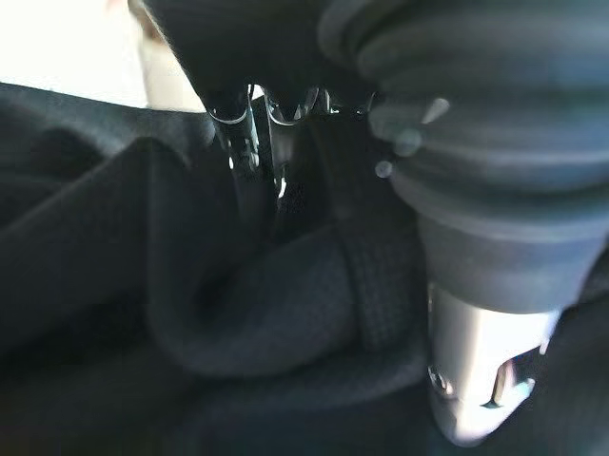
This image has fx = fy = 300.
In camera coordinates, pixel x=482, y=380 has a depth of 0.06 m.
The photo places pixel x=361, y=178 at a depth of 0.06 m.
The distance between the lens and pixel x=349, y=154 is 0.07 m.
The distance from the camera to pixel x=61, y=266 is 0.07 m.
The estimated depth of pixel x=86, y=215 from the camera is 0.07 m.
